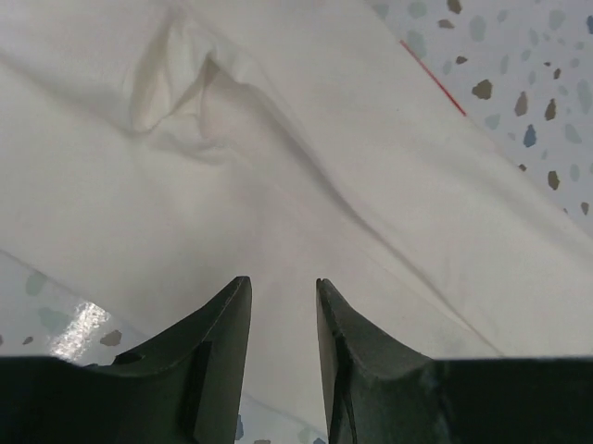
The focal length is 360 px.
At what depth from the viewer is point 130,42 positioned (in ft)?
0.667

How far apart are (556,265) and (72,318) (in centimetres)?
35.2

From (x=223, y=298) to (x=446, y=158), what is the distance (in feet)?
0.694

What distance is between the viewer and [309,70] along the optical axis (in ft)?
0.768

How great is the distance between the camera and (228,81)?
8.63 inches

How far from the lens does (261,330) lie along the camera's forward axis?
22.6 centimetres

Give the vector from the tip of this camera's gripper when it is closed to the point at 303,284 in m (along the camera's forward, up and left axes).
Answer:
(0.085, -0.014, -0.009)

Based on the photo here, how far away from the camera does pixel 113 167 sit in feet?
0.661

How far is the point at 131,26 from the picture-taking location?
0.203m

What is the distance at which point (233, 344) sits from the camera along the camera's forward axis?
0.106 m

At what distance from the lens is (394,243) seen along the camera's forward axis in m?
0.253

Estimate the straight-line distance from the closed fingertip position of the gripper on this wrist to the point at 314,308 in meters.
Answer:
0.094

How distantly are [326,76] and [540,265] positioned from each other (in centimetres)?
22.8

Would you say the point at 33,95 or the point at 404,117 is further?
the point at 404,117

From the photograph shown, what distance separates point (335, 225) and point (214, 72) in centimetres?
12.1

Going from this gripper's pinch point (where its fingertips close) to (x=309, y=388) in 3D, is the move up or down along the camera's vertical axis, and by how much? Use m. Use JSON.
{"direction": "down", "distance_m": 0.082}

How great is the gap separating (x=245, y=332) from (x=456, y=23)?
27.0 centimetres

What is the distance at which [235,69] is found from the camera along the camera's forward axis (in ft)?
0.723

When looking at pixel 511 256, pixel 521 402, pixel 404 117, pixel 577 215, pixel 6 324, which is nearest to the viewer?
pixel 521 402

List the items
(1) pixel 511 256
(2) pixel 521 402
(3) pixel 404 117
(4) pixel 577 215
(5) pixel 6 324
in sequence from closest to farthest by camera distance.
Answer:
(2) pixel 521 402 < (5) pixel 6 324 < (3) pixel 404 117 < (1) pixel 511 256 < (4) pixel 577 215

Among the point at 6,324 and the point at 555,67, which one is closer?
the point at 6,324

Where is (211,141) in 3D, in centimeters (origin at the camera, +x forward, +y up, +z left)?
(21.7, 5.0, 5.5)

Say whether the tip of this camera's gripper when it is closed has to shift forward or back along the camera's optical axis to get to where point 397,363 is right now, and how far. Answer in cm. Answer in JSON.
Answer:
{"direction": "back", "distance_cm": 8.1}

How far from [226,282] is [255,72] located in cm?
13.1

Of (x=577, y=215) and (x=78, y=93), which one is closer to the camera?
(x=78, y=93)

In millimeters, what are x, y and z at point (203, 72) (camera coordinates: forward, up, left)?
(215, 91, 59)

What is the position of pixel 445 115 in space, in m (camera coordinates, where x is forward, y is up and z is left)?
(0.264, 0.081, -0.105)
